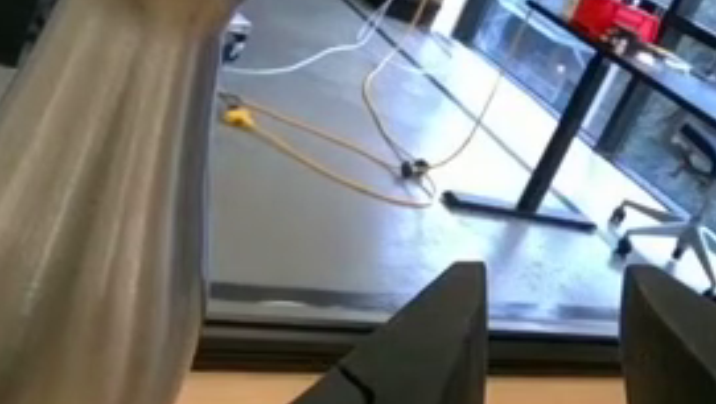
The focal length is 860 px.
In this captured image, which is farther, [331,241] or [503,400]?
[331,241]

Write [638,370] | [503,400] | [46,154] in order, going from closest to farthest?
[638,370], [46,154], [503,400]

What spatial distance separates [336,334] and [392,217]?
2376 mm

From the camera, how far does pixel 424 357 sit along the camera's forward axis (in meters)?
0.08

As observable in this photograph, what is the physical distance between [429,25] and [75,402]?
5.32 m

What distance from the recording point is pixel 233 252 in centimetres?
226.5

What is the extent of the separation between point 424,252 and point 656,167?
182.6 cm

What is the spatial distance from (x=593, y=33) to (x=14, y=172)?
266.9cm

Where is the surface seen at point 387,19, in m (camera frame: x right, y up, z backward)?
(0.184, 1.097, -5.119)

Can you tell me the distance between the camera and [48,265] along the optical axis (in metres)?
0.17

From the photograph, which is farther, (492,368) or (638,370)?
(492,368)

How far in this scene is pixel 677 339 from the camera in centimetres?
8.1

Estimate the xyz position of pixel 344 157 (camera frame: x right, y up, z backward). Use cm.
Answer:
(-3.9, 16.3, -310.5)

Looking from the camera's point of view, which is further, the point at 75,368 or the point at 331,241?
the point at 331,241

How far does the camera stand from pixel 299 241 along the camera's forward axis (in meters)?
2.44

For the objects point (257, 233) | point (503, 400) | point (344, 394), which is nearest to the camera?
point (344, 394)

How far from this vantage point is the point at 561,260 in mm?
3077

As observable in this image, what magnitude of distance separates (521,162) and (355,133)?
2.911ft

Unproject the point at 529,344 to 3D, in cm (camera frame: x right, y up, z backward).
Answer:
(10.5, -8.7, -51.8)

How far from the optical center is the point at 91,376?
6.97 inches

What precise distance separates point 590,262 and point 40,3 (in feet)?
6.78

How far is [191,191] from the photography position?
17.7 cm

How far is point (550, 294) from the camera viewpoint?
280.0 centimetres
